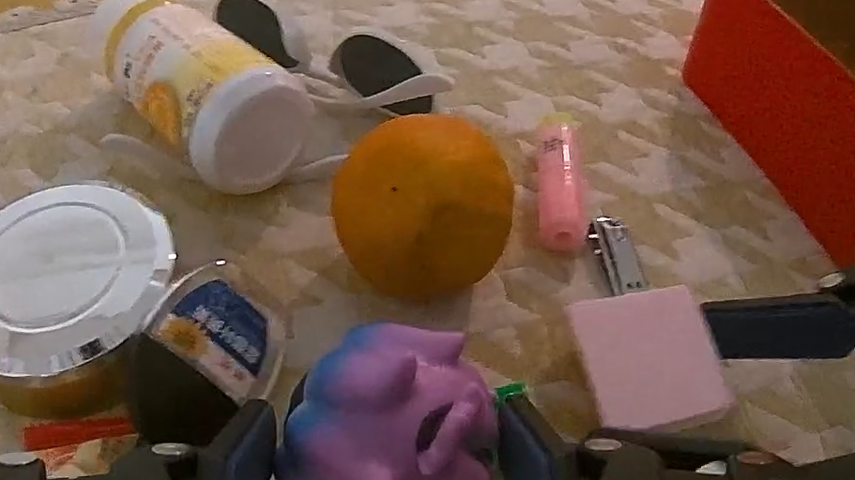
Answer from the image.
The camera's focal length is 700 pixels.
> Before the grasp: does the orange @ (421,194) fit within a 8cm grip aperture? Write 1 for yes and 0 for no.
1
> Report the depth value at the orange @ (421,194). Use cm. Tell me briefly.
The distance between the lens and the orange @ (421,194) is 18.0cm.
> Guess how far the purple horned figurine is from the lens. Use cm. Tell me briefly.
Measured from the camera, the purple horned figurine is 12.6cm away.
> distance from the orange @ (421,194) to the purple horned figurine @ (390,435) in cm? Tell me briefly.
Taking depth into account, the orange @ (421,194) and the purple horned figurine @ (390,435) are 7.3cm apart.
